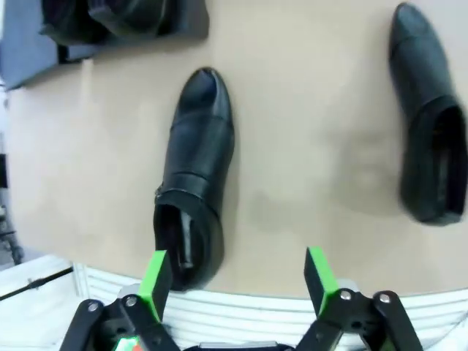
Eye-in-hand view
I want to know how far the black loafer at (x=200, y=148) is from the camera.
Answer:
28.9 centimetres
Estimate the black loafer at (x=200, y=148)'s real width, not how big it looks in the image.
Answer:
6.8 centimetres
